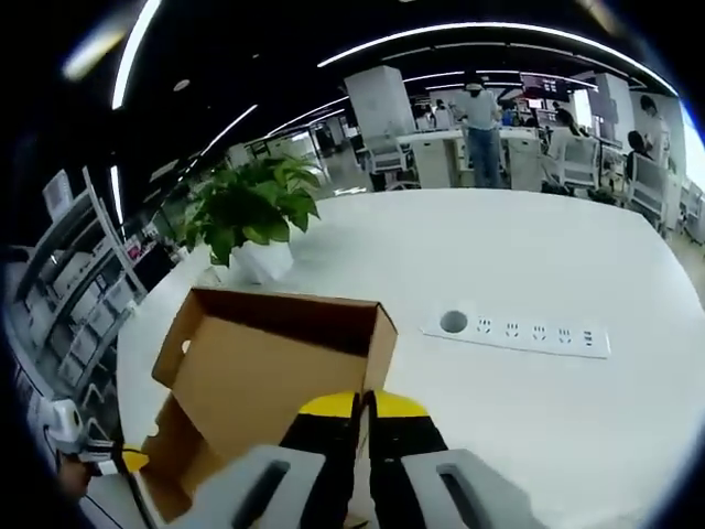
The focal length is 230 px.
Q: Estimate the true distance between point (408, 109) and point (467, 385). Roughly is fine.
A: 563 centimeters
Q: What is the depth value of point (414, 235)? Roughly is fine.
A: 54 centimeters
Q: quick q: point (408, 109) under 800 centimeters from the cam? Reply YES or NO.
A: YES
